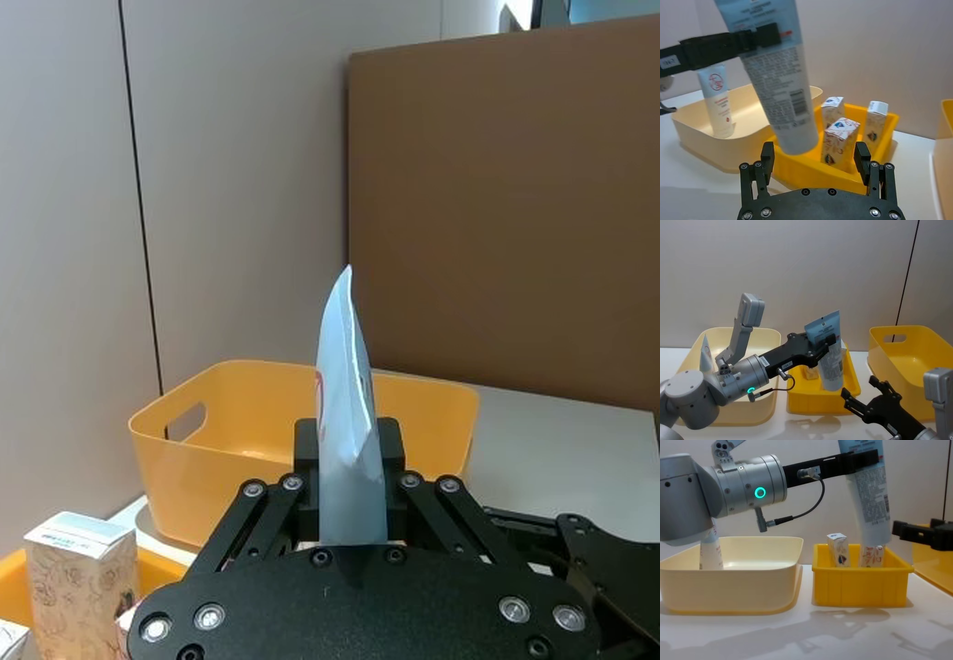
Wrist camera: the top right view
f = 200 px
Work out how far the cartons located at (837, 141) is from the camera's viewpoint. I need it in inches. 11.4
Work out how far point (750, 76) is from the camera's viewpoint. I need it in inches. 7.6
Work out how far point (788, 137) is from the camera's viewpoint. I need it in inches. 8.4
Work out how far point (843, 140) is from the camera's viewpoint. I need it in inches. 11.2
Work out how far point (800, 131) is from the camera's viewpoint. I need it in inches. 8.2
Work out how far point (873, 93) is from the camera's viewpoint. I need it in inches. 20.0
